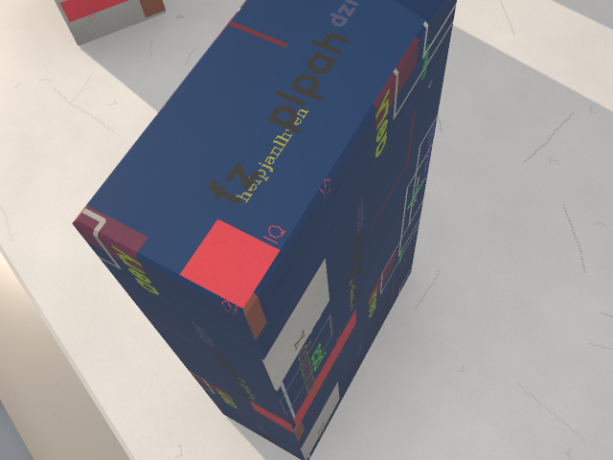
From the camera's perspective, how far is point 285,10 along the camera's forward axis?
5.90 inches

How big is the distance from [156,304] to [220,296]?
1.49 inches

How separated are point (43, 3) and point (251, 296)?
0.324 m

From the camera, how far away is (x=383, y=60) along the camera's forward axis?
14.2 centimetres

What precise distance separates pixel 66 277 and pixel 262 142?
203 mm

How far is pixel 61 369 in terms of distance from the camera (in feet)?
4.111

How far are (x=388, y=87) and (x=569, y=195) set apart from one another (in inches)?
7.82

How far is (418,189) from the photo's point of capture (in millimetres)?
224

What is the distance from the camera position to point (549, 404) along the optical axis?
0.272 m

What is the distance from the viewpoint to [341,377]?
25.0 cm

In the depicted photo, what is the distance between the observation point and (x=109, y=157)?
336mm

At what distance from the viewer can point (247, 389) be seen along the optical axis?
7.46 inches

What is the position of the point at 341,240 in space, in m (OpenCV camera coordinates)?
(0.008, 0.002, 0.160)

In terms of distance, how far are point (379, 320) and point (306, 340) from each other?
10.8 centimetres

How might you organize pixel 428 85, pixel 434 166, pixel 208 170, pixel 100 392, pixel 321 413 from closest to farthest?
pixel 208 170 → pixel 428 85 → pixel 321 413 → pixel 100 392 → pixel 434 166

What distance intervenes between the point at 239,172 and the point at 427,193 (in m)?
0.196

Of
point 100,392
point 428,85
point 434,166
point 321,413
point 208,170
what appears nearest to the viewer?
point 208,170

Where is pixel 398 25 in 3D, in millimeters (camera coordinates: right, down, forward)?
(19, -42, 146)

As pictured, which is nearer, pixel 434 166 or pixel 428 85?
pixel 428 85

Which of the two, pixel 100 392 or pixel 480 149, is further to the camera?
pixel 480 149

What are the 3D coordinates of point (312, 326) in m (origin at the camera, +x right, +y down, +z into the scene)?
(0.002, 0.023, 0.172)

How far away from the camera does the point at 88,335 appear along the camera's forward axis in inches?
11.68
